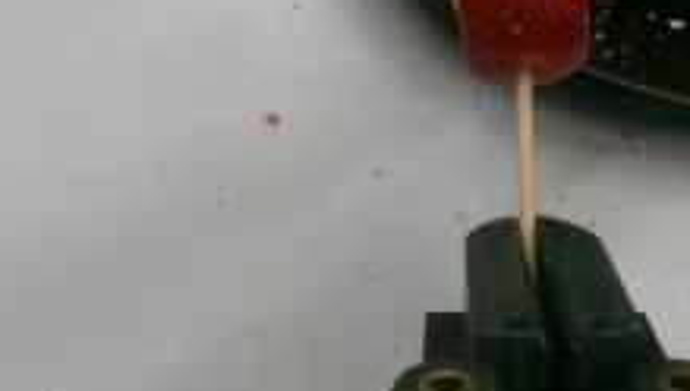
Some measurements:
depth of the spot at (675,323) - 14 cm
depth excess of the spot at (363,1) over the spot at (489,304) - 14 cm
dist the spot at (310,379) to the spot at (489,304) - 7 cm
